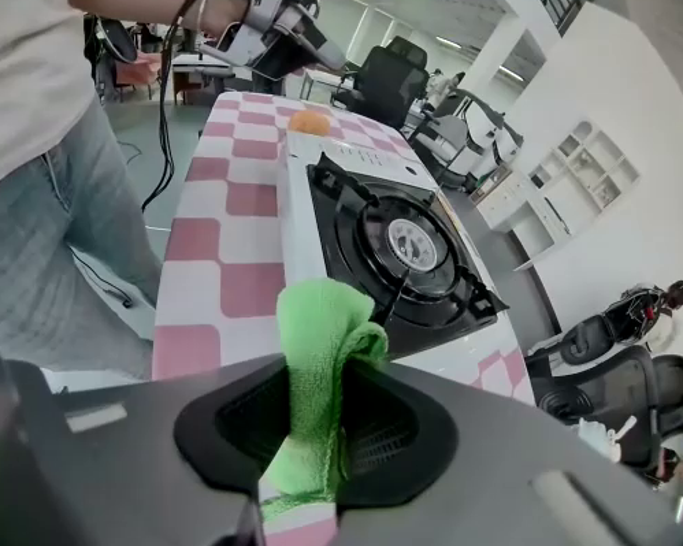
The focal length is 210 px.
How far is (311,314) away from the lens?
8.2cm

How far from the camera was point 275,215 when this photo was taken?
10.58 inches

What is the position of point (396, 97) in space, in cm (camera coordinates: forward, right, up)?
(132.0, 47.5, 140.0)

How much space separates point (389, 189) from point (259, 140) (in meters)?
0.277

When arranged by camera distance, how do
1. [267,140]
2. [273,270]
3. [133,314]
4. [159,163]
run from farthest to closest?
[159,163] > [133,314] > [267,140] > [273,270]

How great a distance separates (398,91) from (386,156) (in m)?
1.639

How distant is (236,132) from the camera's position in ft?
1.055

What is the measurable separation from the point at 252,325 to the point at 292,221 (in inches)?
4.46

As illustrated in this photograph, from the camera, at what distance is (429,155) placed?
2.142m

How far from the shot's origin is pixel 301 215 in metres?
0.179

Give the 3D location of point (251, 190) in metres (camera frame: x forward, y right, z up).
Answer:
(0.271, -0.132, 0.121)

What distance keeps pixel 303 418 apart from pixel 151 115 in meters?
2.679

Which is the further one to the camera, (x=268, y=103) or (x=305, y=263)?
(x=268, y=103)

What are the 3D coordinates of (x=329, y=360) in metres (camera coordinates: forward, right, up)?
(0.081, -0.005, -0.036)

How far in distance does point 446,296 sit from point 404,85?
1.872 m

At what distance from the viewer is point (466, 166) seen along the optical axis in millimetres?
2141

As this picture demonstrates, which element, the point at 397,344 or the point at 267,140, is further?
the point at 267,140

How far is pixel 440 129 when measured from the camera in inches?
72.50

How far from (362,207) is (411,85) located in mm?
1823

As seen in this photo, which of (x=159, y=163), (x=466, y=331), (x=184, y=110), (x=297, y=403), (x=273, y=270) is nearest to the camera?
(x=297, y=403)

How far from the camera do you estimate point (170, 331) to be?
0.159 m

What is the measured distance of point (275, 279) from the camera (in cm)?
22.9

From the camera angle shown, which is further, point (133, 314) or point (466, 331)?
point (133, 314)
